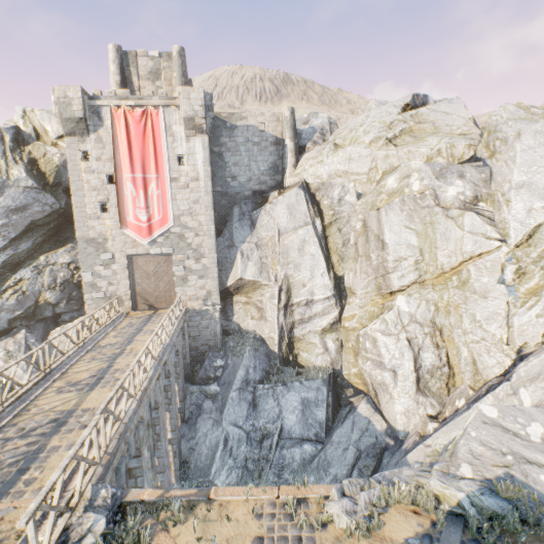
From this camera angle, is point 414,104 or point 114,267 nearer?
point 114,267

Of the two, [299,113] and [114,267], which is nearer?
[114,267]

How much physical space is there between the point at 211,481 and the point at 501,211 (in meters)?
19.8

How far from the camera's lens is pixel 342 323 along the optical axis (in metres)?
21.0

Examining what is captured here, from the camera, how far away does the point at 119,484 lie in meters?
8.86

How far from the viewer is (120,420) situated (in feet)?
31.1

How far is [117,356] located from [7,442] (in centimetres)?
590

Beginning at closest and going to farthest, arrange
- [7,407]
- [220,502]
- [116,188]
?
[220,502] < [7,407] < [116,188]

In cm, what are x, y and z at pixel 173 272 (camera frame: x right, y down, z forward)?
(-696, -5, 2335)

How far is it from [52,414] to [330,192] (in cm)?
2019

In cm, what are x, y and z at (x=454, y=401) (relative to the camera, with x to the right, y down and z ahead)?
(795, 563, 1443)

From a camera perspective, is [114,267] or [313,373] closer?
[313,373]

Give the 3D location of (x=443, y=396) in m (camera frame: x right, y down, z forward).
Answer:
(7.81, 5.62, 15.01)

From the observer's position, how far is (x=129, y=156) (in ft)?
70.3

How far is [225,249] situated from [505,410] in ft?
66.0

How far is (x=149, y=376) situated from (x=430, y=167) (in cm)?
1797

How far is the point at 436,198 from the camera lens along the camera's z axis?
1762 centimetres

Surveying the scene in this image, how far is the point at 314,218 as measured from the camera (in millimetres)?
23216

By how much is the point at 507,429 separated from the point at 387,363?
9.31m

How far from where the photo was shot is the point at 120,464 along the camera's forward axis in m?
8.85

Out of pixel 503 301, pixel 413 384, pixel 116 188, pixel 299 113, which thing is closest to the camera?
pixel 503 301

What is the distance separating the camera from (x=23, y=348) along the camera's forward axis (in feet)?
72.3

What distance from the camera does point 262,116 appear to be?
25.3 m
